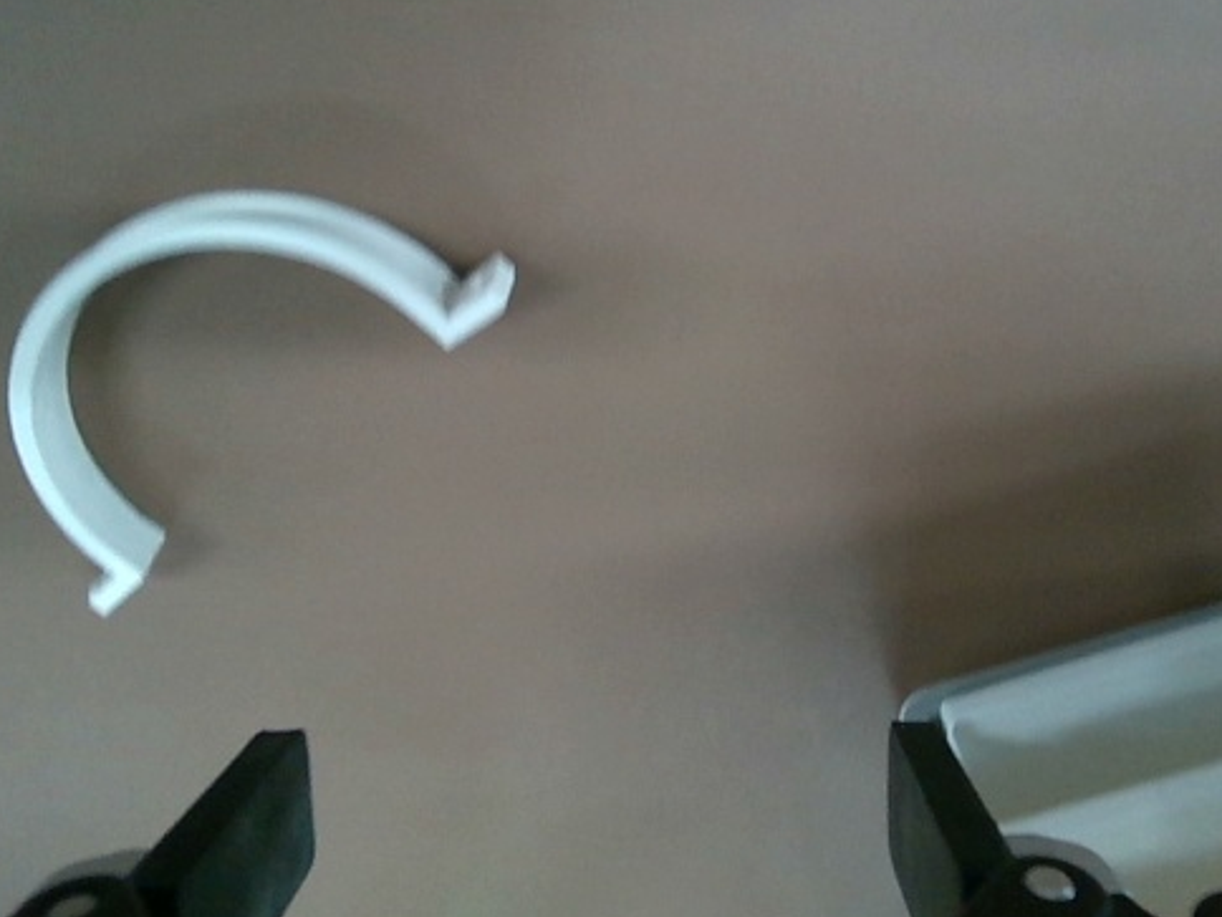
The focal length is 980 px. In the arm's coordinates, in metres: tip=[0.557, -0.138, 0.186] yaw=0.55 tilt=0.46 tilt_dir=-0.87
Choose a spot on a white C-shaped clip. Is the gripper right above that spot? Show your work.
White C-shaped clip: pixel (64, 317)
Going straight down, the gripper lands at: (590, 268)
Offset right in the image ≈ -0.165 m
Offset up in the image ≈ 0.001 m
Image right, in the arm's axes = (cos(yaw), sin(yaw)) = (cos(0.55), sin(0.55)) = (0.853, 0.523)
Image up, in the arm's axes = (-sin(yaw), cos(yaw)) = (-0.523, 0.853)
Move = offset right × image right + offset up × image up = -0.165 × (0.853, 0.523) + 0.001 × (-0.523, 0.853) = (-0.141, -0.085) m
New position = tip + move = (0.557, -0.138) + (-0.141, -0.085) = (0.416, -0.223) m
Length of the move = √((-0.141)² + (-0.085)²) = 0.165 m
Lined up (within 0.02 m)? 0.165 ≥ 0.02, so no
